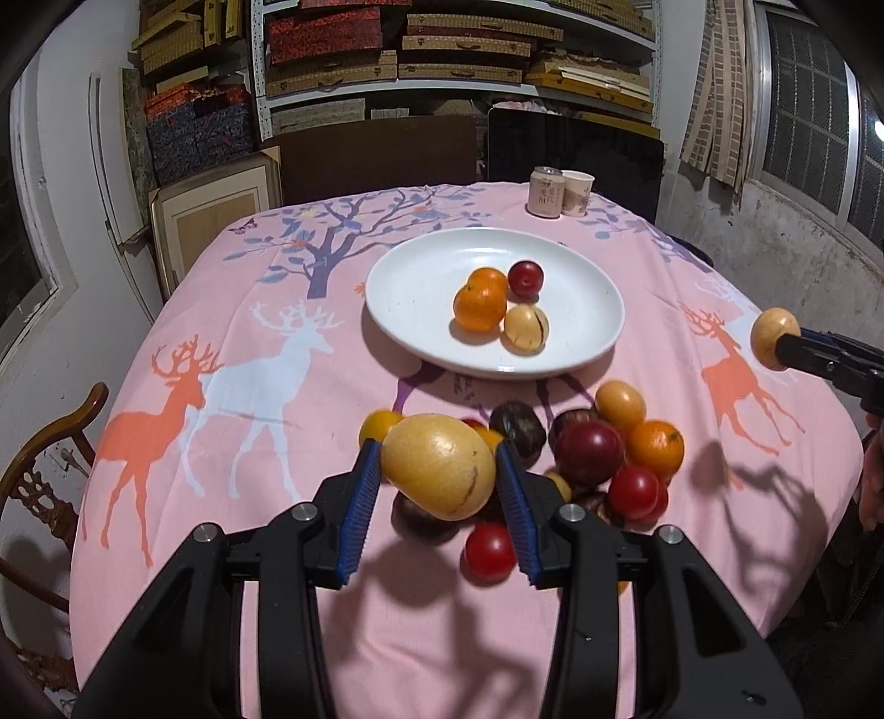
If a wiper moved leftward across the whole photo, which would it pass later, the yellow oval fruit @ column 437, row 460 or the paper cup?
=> the yellow oval fruit
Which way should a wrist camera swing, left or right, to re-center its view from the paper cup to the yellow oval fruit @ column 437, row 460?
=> left
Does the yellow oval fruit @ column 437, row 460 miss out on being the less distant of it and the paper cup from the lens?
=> no
